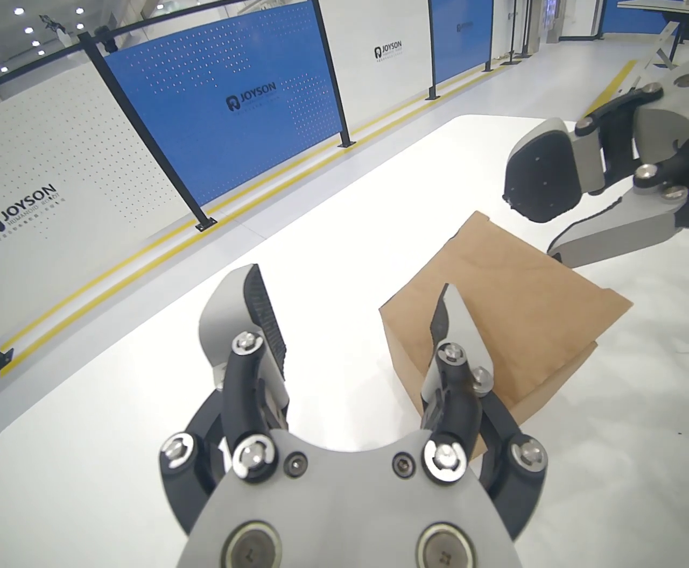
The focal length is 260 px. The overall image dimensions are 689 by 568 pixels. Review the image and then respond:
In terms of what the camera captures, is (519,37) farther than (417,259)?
Yes

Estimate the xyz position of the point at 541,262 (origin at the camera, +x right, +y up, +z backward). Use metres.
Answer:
(0.093, 0.010, -0.122)

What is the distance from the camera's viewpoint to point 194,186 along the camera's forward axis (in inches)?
68.14

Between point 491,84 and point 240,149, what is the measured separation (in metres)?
2.933

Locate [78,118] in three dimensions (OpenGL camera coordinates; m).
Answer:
(-1.403, 0.858, -1.197)

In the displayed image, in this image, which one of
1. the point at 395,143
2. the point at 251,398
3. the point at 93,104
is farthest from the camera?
the point at 395,143

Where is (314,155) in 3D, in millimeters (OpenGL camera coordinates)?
(-321, 1165, -2293)

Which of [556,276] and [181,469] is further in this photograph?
[556,276]

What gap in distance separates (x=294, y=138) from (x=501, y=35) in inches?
132.06

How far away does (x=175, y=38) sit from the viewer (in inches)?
51.70

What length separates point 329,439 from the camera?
18.6 centimetres

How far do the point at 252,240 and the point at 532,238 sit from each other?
5.129 ft

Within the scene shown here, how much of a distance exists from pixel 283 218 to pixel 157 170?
82.4cm

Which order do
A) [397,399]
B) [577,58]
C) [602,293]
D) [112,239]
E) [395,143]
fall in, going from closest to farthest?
[602,293] < [397,399] < [112,239] < [395,143] < [577,58]

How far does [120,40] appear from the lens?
1173 millimetres

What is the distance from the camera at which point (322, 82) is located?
1978 millimetres

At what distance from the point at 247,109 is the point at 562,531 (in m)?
2.244

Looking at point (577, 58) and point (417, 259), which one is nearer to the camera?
point (417, 259)

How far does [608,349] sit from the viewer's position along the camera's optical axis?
184mm

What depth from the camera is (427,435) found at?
0.202 feet

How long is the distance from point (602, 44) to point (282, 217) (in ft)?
19.516

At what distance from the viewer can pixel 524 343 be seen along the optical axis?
109 millimetres

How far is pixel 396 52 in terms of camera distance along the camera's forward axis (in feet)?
7.533
